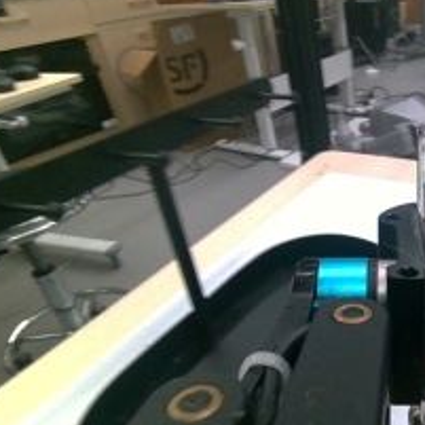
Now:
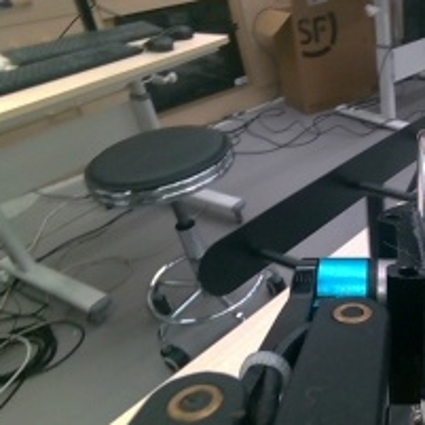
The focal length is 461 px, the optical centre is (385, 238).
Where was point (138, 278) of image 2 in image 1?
out of view
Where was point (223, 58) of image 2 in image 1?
[89, 102]
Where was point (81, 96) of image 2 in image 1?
out of view
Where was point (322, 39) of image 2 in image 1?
[193, 76]
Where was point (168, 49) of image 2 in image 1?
[7, 90]
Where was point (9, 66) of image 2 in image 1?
out of view
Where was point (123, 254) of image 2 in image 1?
out of view
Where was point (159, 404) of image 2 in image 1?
on the gripper
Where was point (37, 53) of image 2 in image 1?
out of view
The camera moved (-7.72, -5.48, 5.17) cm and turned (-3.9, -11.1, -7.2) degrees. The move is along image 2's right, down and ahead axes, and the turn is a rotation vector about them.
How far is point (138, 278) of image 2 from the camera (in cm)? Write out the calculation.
Same point in image 1: out of view, so can't triangulate
Estimated depth ≈ 147.3 cm
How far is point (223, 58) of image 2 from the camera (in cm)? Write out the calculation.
Same point in image 1: (89, 102)
Lens distortion: small
Corrected for the turn = (89, 102) rotated by (3.9, 11.1, 7.2) degrees = (216, 53)
Parallax in x = 216 - 223 = -7 px, too small to triangulate
Estimated depth ≈ 245.1 cm
